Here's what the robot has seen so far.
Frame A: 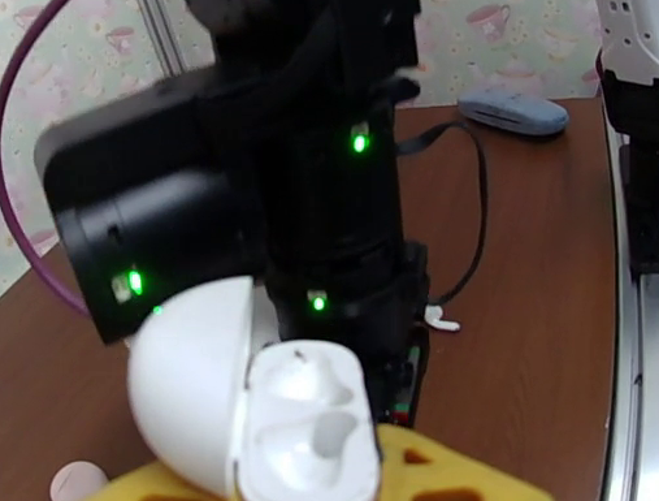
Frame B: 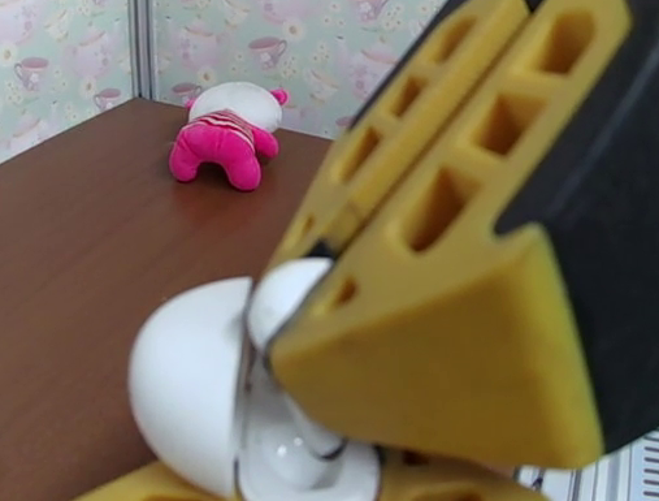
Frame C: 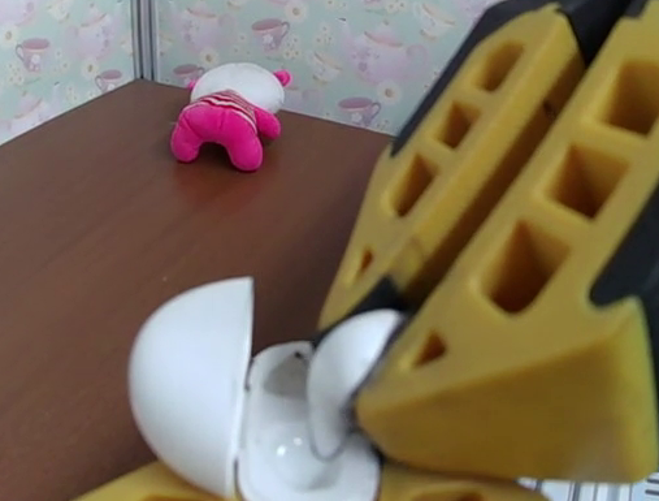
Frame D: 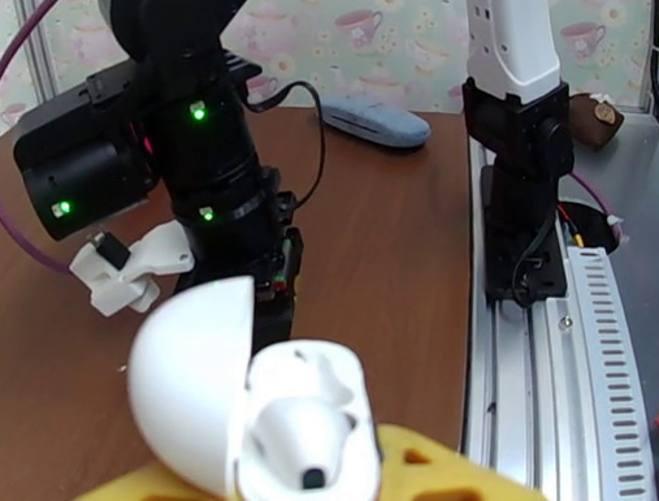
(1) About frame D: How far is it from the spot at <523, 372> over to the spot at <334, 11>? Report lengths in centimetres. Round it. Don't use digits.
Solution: fifty-six centimetres
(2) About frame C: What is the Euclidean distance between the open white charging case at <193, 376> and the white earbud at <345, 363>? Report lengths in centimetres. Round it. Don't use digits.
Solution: two centimetres
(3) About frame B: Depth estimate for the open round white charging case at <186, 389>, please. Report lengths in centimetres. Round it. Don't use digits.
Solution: seven centimetres
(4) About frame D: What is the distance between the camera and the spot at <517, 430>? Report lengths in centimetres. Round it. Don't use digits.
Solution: thirty-two centimetres
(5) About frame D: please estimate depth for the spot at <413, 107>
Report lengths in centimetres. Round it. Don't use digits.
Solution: seventy-seven centimetres
